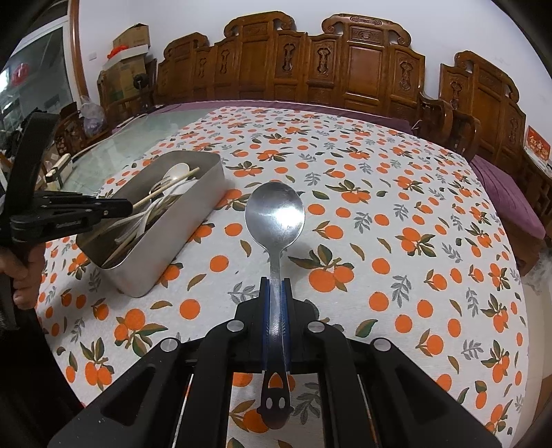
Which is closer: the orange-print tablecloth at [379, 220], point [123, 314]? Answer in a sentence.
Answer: Point [123, 314] is in front.
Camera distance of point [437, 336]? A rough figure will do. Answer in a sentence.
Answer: It's 142 mm away.
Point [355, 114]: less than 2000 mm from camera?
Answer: Yes.
